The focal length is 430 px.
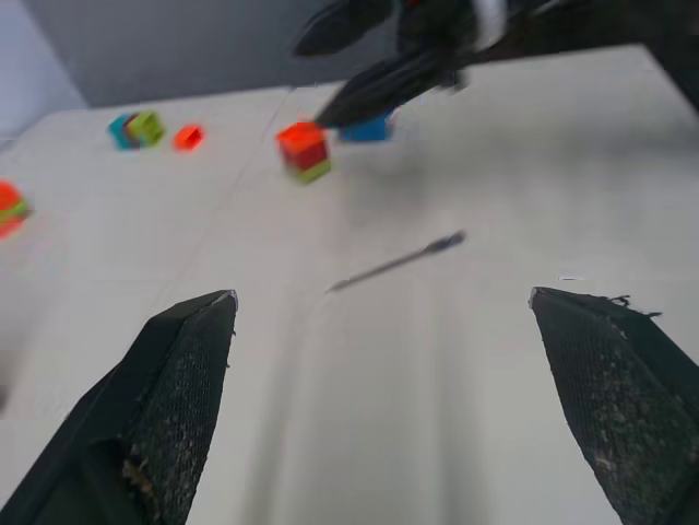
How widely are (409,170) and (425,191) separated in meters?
0.04

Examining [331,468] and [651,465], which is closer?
[651,465]

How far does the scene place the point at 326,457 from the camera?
203 millimetres

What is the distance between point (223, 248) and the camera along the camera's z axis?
1.097ft

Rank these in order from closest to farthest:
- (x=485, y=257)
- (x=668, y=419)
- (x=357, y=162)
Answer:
(x=668, y=419)
(x=485, y=257)
(x=357, y=162)

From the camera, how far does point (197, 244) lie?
1.136 feet

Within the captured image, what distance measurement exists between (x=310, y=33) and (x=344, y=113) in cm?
8.0

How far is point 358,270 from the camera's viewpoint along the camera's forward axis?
0.936 feet

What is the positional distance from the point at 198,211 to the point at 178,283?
90 mm

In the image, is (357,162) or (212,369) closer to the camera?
(212,369)

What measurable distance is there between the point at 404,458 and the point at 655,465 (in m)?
0.15

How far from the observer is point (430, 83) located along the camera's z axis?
23.2 centimetres

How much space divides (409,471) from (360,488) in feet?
0.07

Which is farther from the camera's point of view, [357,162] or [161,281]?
[357,162]

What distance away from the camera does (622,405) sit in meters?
0.07

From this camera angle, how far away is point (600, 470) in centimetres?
7.6

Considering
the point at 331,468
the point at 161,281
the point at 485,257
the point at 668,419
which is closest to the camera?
the point at 668,419

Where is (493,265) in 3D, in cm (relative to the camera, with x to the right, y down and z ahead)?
(8.8, 0.0, 26.5)

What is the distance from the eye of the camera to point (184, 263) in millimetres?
332

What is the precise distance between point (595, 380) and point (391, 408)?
14.8 centimetres

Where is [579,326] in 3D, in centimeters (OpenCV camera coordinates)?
(4.5, 1.2, 8.3)

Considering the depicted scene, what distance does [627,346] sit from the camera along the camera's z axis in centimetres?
6.9

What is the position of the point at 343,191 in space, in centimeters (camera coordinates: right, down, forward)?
(-0.5, -6.0, 35.4)
